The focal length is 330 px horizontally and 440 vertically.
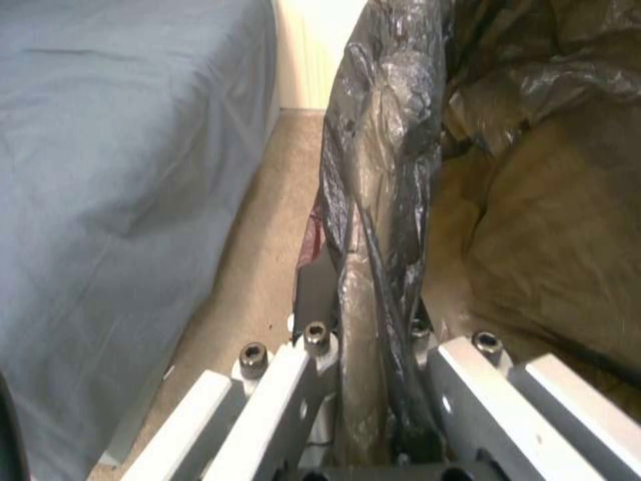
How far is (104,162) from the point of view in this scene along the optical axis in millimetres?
379

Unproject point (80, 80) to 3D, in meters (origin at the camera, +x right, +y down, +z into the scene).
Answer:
(-0.361, -0.188, 0.491)

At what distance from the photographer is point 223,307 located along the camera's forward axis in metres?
0.64

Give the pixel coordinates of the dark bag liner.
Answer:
[374, 201]

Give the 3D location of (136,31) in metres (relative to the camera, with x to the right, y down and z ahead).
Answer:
(-0.334, -0.295, 0.594)

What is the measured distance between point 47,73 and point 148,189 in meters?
0.29

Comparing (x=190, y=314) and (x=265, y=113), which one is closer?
(x=190, y=314)

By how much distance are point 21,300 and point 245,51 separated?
1.615 ft

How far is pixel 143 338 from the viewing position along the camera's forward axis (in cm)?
39.3

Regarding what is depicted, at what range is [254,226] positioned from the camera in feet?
2.48

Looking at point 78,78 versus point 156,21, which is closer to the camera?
point 78,78

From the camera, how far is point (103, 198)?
14.03 inches

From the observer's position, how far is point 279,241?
727 millimetres

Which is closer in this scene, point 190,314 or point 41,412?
point 41,412

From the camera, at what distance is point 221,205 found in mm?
551

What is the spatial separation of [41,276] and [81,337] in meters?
0.06

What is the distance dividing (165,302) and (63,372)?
131 mm

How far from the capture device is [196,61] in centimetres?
52.3
